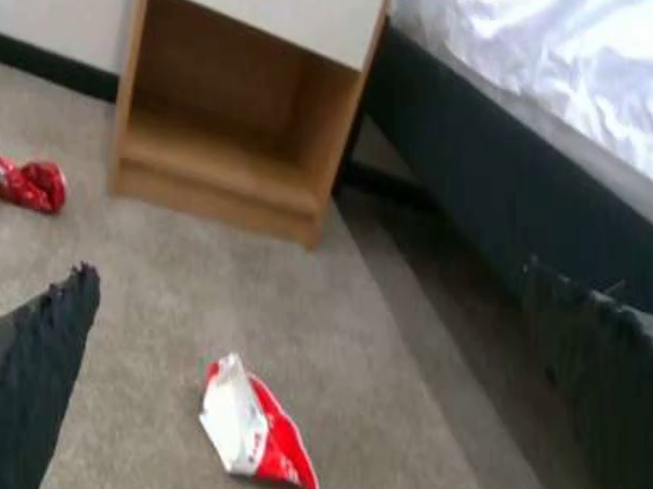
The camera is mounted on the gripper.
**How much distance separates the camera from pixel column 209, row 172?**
935mm

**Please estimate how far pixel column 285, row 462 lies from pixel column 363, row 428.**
187mm

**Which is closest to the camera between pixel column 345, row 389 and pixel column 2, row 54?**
pixel column 345, row 389

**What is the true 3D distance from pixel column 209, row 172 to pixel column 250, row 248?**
127mm

